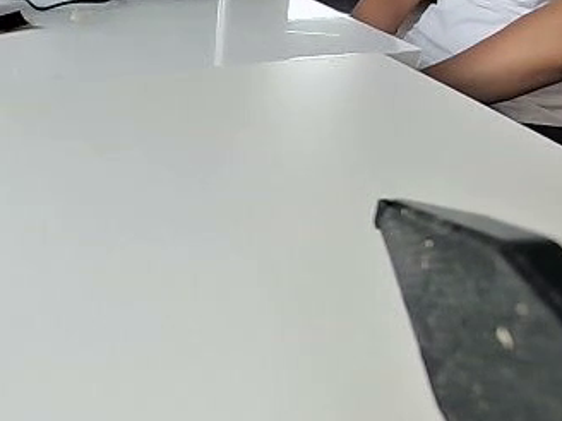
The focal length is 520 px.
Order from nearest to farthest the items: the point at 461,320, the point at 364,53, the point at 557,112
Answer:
1. the point at 461,320
2. the point at 364,53
3. the point at 557,112

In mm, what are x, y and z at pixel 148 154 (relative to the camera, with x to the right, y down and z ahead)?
(-96, -41, 368)

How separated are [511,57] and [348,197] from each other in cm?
46.5

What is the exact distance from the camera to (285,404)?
0.220 metres

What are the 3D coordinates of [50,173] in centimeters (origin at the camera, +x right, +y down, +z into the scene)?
(-15.6, -2.5, 33.3)

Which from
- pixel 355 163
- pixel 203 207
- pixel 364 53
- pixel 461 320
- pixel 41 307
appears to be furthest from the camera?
pixel 364 53

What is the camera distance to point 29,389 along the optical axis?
20.3cm

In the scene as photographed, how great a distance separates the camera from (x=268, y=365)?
234mm

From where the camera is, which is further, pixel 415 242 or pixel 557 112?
pixel 557 112

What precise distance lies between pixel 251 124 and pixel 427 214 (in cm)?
35.0

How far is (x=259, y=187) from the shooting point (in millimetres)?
352

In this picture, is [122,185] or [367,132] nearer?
[122,185]

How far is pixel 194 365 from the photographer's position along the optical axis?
0.227m

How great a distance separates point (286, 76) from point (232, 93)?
0.075 meters

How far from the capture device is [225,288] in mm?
269

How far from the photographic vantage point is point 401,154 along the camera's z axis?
1.354 feet

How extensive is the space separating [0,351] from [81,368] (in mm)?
38

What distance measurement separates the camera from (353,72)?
55.4cm

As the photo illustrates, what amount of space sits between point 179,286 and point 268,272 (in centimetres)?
4.9

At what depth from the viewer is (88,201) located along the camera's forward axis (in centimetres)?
31.3

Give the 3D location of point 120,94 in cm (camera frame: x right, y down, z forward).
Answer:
(-14.4, -10.6, 45.1)

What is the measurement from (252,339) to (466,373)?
17.2 centimetres

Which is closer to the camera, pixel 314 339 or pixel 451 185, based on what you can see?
pixel 314 339
